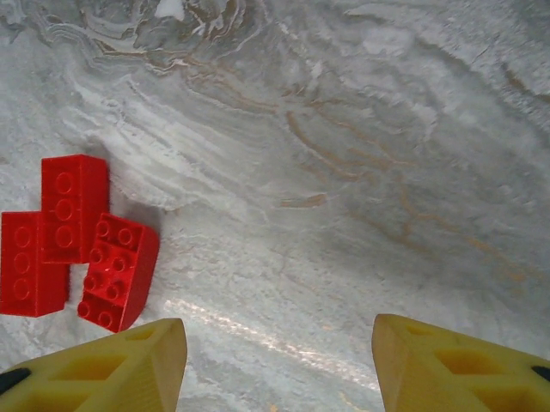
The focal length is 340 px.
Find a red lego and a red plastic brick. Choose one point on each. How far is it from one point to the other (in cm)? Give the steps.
Red lego: pixel (33, 285), depth ≈ 20.2 cm
Red plastic brick: pixel (125, 251), depth ≈ 18.7 cm
Gap in the image plane ≈ 6.8 cm
Depth gap = 20.2 - 18.7 = 1.5 cm
Total distance = √(gap in the image plane² + depth gap²) = √(6.8² + 1.5²) = 7.0 cm
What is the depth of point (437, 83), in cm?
16.2
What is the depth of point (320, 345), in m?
0.173
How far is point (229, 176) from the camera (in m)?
0.191
